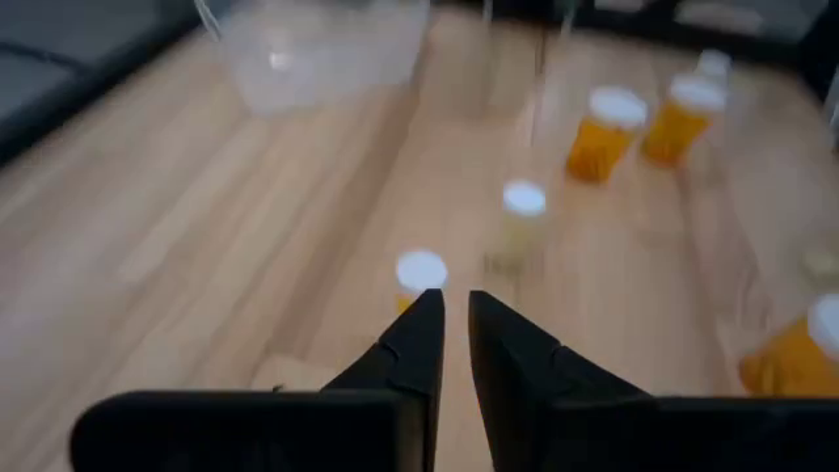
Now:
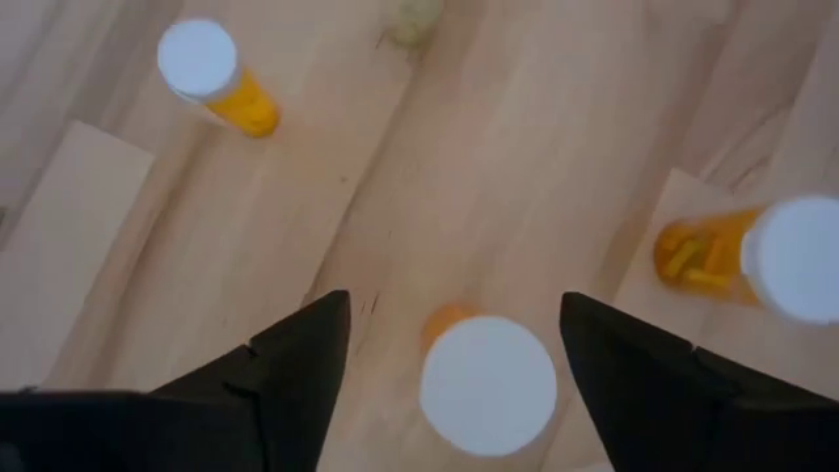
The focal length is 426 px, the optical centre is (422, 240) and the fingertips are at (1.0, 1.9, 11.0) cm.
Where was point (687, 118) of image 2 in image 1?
[703, 286]
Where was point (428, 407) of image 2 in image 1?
out of view
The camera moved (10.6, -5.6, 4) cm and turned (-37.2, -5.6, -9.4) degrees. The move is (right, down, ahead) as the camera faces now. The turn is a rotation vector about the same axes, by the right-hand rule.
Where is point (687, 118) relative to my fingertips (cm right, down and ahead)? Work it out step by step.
In image 1: (703, 286)
Lens distortion: small
Without the rotation = (703, 286) rotated by (37.2, 5.6, 9.4) degrees = (819, 41)
Shift in x = 819 - 687 = 132 px
Pixels from centre = 819 - 422 = 397 px
Depth = (focal length × move right - pixels from centre × move ahead) / shift = (426 × 10.6 - 397 × 4) / 132 = (4515.6 - 1588) / 132 = 2927.6 / 132 = 22.2 cm
Right of the camera ≈ 14.0 cm
Down from the camera ≈ -6.4 cm
From the fingertips = (right, down, depth) - fingertips = (14.0, -6.4, 22.2) - (1.0, 1.9, 11.0) = (13.0, -8.3, 11.2) cm
Between the fingers? no
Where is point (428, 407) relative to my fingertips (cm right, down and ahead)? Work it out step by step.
In image 1: out of view, so can't triangulate
Depth by eye ≈ 14.3 cm
Right of the camera = (x - centre x) × depth / focal length = (428 - 422) × 14.3 / 426 = 0.2 cm
Down from the camera = (y - centre y) × depth / focal length = (407 - 240) × 14.3 / 426 = 5.6 cm
From the fingertips = (right, down, depth) - fingertips = (0.2, 5.6, 14.3) - (1.0, 1.9, 11.0) = (-0.8, 3.7, 3.3) cm
Between the fingers? no
